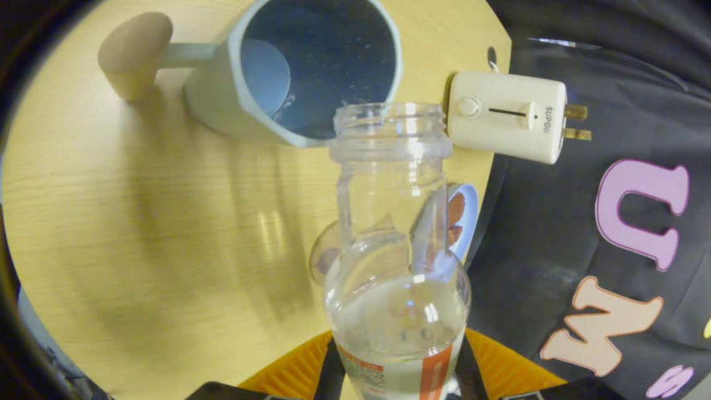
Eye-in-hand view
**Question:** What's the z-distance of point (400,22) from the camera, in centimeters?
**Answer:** It's about 26cm away.

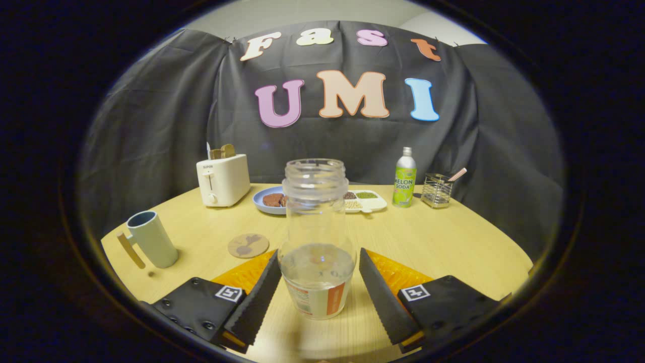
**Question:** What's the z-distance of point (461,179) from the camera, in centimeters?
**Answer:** It's about 67cm away.

